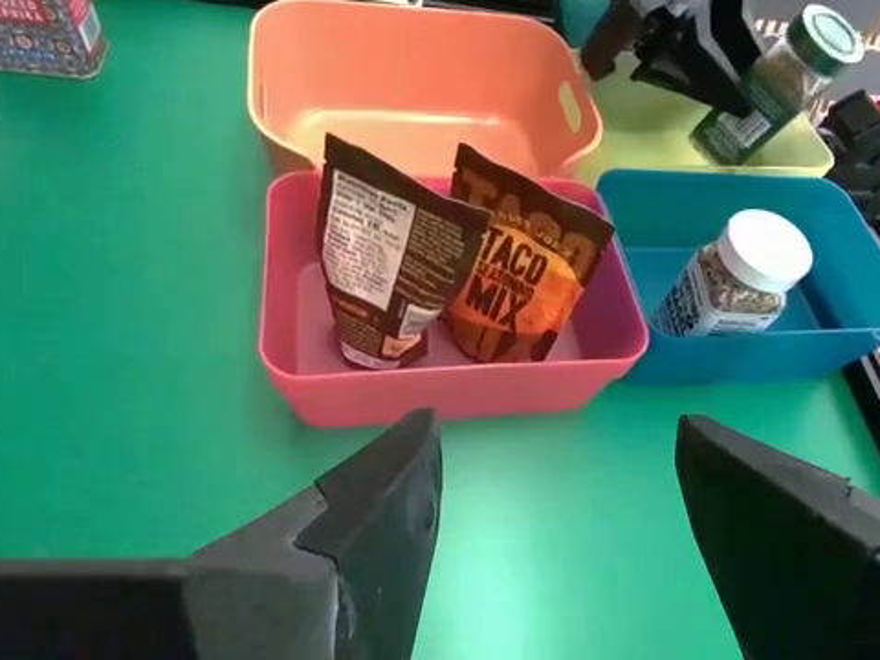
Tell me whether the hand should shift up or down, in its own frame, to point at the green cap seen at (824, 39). In gripper coordinates, pointing straight at the green cap seen at (824, 39) requires the gripper to move up.
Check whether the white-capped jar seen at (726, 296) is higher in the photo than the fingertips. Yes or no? Yes.
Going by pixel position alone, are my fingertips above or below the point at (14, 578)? In the camera image, the fingertips are above the point at (14, 578).
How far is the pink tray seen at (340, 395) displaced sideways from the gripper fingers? My estimate is 8.9 cm to the left.
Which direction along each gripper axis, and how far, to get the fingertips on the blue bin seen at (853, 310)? The TCP reaches the blue bin seen at (853, 310) after a tool-frame translation of 21.8 cm to the right, 6.8 cm down and 28.0 cm forward.
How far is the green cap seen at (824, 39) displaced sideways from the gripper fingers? My estimate is 17.5 cm to the right.
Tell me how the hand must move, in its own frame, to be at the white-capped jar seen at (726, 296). Move the gripper 9.9 cm to the right, 3.2 cm down and 19.4 cm forward.
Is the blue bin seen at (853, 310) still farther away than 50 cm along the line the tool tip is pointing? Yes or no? No
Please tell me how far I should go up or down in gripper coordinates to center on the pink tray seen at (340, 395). The up/down offset of the pink tray seen at (340, 395) from the tool axis, in the gripper frame, is 6.6 cm down.
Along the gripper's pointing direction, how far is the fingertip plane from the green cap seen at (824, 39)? 29.4 cm in the pointing direction.
